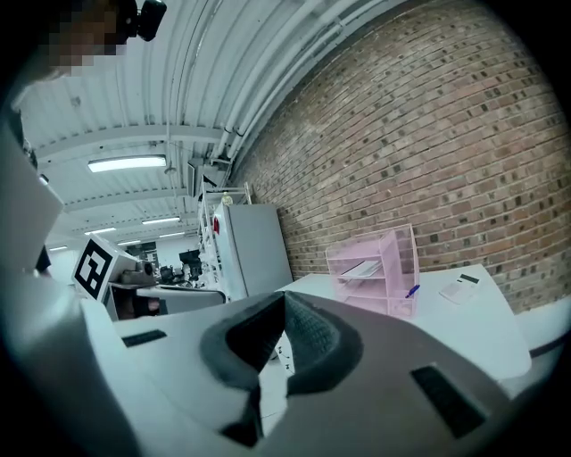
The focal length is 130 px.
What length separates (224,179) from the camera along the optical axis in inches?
94.35

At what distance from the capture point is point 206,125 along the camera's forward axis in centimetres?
149.8

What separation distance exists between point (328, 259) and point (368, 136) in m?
0.768

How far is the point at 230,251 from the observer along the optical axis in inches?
39.26

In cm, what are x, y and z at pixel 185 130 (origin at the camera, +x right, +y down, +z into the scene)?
(-134.4, -129.3, 134.9)

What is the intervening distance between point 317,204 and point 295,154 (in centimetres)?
51.2

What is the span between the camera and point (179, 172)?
7.385 ft

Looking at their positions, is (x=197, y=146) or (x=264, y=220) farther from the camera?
(x=197, y=146)

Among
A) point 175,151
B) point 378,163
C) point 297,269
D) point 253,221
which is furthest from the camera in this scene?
point 175,151

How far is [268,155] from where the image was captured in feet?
4.812

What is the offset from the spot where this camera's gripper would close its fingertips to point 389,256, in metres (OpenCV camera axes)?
(0.398, 0.061, 0.315)

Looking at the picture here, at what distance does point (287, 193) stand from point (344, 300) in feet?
3.374

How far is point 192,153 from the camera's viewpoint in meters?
1.918

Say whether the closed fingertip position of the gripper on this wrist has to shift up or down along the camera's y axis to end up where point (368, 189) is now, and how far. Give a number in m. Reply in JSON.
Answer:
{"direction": "up", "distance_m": 0.273}

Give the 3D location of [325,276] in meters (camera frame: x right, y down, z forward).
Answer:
(0.324, 0.398, 1.008)

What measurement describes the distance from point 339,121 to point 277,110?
0.870 m

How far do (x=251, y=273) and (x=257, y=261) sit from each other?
11.1 centimetres

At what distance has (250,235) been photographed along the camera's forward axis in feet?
3.702

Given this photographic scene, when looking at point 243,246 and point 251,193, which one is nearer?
point 243,246

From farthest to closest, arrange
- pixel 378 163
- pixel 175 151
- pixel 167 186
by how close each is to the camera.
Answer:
pixel 167 186, pixel 175 151, pixel 378 163

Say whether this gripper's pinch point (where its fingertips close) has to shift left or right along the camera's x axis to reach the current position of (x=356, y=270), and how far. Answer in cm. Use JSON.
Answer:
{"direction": "right", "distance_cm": 30.9}

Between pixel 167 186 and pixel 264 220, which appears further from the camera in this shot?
pixel 167 186

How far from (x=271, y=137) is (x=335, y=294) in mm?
1608

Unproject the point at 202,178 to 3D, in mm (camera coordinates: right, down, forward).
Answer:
(-1316, -764, 1925)

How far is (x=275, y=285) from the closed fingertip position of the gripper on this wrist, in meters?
1.163

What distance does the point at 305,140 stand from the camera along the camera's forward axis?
40.34 inches

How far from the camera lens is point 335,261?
0.553 meters
